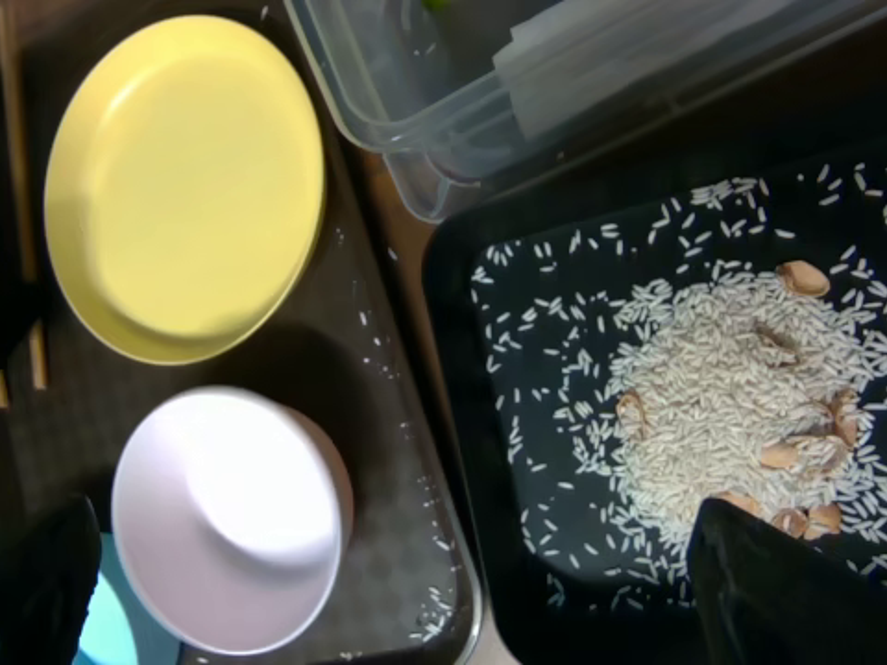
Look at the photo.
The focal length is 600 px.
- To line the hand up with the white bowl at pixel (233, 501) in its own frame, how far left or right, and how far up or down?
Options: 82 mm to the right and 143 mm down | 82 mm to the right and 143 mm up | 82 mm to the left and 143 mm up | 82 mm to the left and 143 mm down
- 82 mm to the left and 143 mm down
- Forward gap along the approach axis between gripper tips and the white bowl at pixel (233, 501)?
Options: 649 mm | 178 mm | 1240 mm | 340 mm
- 178 mm
